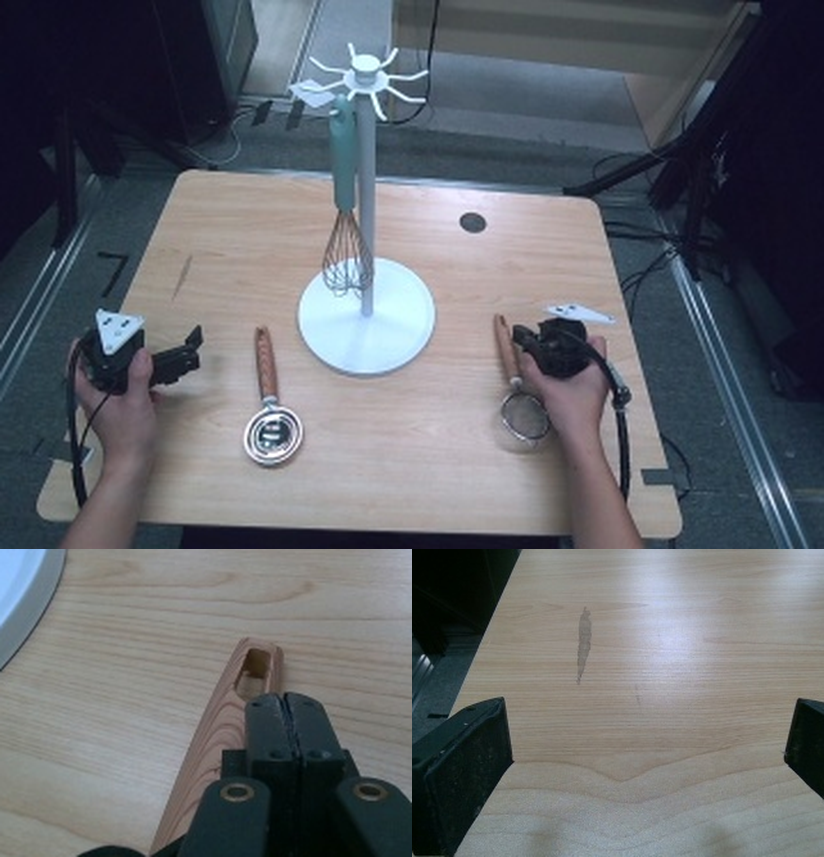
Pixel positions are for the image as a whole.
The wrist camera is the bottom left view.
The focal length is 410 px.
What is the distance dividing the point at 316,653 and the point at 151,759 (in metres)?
0.068

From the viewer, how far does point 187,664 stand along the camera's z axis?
0.154m

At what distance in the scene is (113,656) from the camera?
166 mm

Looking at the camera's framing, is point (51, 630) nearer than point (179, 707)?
No

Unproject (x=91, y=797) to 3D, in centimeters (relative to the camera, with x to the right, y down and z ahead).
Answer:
(-3.6, 3.1, 13.5)

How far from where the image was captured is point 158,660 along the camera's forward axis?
0.520 feet

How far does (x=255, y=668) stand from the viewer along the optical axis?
0.137 m

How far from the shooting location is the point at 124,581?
0.615ft

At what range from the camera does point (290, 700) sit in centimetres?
9.6

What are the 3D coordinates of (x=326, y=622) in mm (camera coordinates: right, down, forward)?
(45, -30, 148)

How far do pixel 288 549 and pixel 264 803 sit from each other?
136 millimetres

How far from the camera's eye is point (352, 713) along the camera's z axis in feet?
0.415

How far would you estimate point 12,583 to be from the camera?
18.7 cm

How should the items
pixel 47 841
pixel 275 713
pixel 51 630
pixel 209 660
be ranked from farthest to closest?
pixel 51 630
pixel 209 660
pixel 47 841
pixel 275 713

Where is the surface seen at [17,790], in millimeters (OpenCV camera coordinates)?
(-62, 29, 144)

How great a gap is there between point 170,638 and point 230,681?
5.0 cm

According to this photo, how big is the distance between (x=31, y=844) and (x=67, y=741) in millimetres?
36

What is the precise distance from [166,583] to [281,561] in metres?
0.050

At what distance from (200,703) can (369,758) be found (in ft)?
0.194

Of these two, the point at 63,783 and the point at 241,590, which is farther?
the point at 241,590

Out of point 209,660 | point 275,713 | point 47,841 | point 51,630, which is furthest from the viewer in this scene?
point 51,630

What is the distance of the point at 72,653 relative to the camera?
0.172 m

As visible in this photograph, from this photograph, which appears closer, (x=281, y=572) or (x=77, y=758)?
(x=77, y=758)
